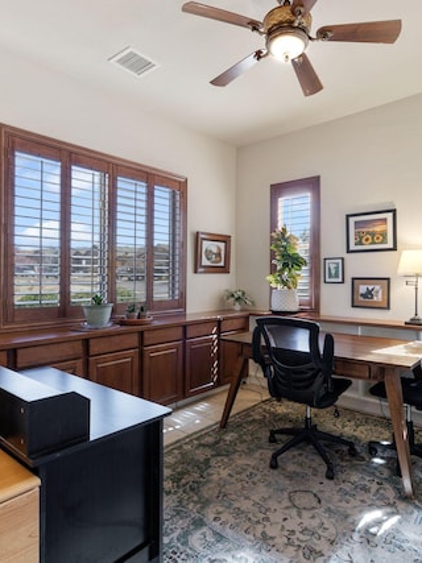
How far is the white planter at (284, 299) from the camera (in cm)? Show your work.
Edges: (269, 300), (299, 300)
Physical size ≈ 33.5 cm
Size in pixels = 299 - 269 = 30 px
Focal length ≈ 350 px
Distance from the camera = focal length · physical size / size in pixels = 350 · 33.5 / 30 = 390.8 cm
